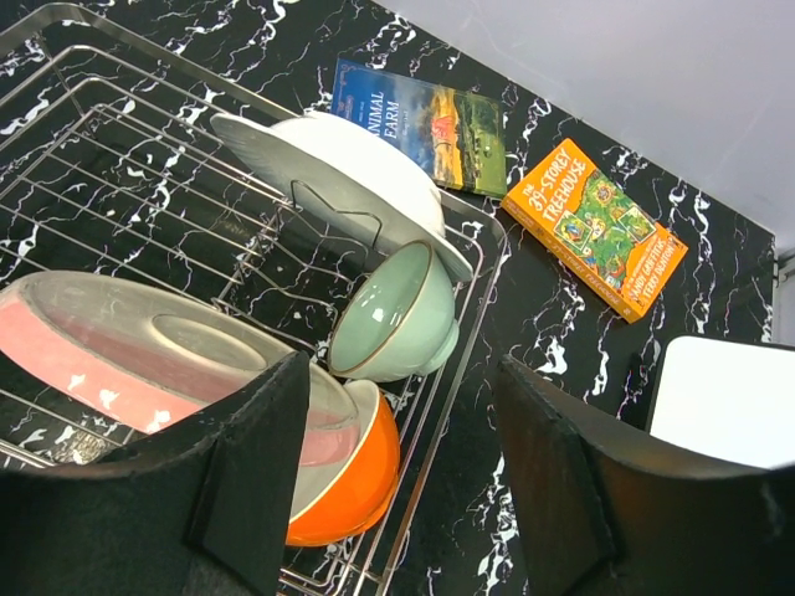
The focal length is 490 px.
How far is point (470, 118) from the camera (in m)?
0.586
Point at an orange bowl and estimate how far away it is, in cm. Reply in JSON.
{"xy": [340, 499], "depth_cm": 26.2}
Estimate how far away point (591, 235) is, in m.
0.545
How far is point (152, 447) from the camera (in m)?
0.079
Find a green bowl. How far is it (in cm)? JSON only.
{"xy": [395, 332], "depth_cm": 31.7}
